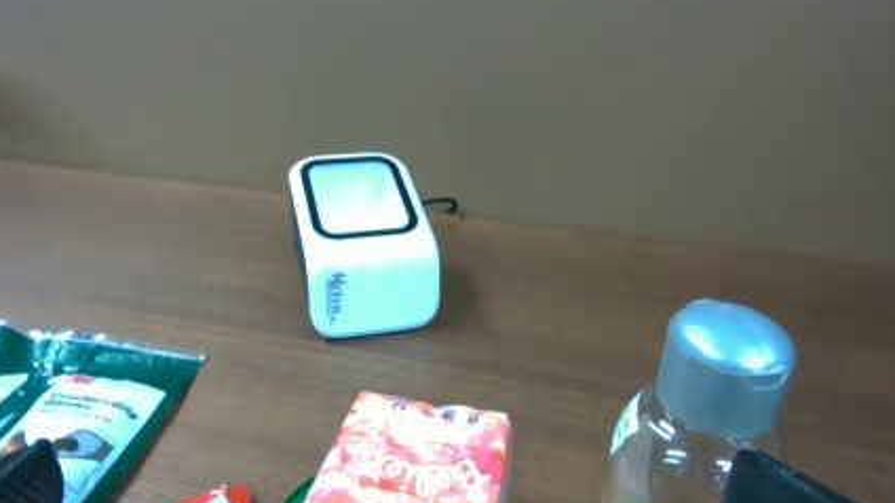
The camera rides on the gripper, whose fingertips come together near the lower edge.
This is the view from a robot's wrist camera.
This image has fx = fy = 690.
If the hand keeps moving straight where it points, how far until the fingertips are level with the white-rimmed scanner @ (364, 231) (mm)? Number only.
342
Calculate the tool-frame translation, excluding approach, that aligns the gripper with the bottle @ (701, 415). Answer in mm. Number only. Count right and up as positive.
80, -46
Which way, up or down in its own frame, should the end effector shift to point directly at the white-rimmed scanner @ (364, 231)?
down
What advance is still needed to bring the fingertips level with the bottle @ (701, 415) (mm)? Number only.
70
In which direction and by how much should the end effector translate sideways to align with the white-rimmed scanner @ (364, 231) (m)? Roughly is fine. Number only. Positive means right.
-0.02
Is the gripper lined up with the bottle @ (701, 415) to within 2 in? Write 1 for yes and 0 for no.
0
